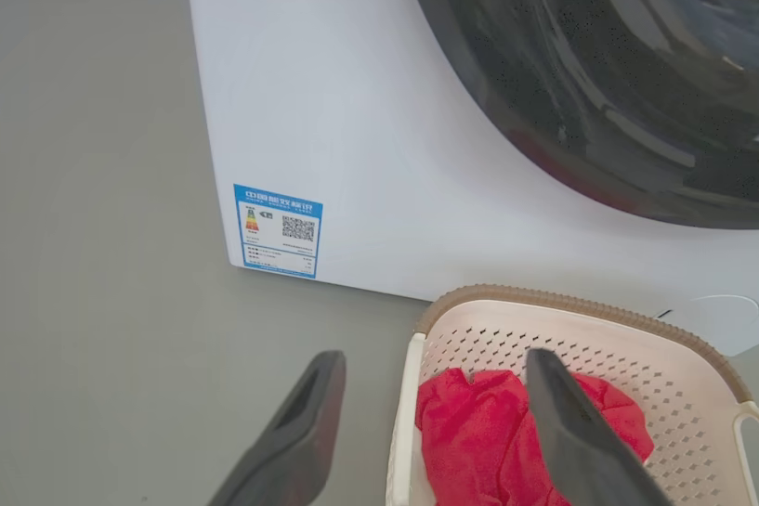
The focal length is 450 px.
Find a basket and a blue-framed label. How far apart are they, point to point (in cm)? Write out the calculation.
Basket: at (479, 329), depth ≈ 38.1 cm
Blue-framed label: at (278, 217), depth ≈ 38.6 cm
Gap in the image plane ≈ 19.7 cm
Depth gap = 38.6 - 38.1 = 0.5 cm
Total distance = sqrt(gap in the image plane^2 + depth gap^2) = sqrt(19.7^2 + 0.5^2) = 19.7 cm
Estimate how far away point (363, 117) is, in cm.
29.4
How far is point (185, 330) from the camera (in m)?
0.405
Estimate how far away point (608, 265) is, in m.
0.410
